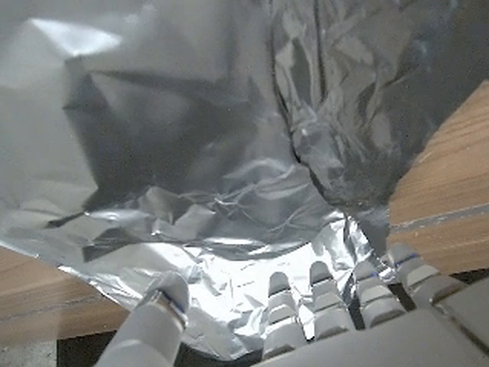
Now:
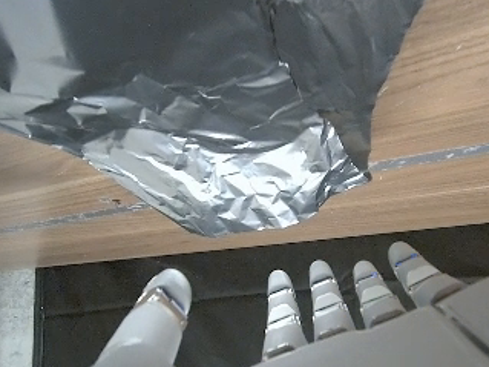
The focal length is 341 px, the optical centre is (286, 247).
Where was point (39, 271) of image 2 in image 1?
[60, 342]
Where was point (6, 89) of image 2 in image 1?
[16, 205]
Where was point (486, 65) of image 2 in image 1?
out of view
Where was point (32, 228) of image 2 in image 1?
[51, 310]
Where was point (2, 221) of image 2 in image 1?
[20, 307]
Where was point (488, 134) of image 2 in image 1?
out of view
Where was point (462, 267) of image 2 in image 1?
out of view
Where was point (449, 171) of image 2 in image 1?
out of view
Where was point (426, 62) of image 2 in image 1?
[479, 124]
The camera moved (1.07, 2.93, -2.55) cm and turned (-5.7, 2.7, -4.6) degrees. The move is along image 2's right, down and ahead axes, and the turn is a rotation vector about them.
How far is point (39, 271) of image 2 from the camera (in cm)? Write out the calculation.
Match in image 1: (60, 342)
Lens distortion: small, but non-square pixels can throw off triangulation
Depth by eye ≈ 84.9 cm
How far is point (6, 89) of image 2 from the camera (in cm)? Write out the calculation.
Match in image 1: (16, 205)
Lens distortion: small, but non-square pixels can throw off triangulation
Depth by eye ≈ 17.1 cm
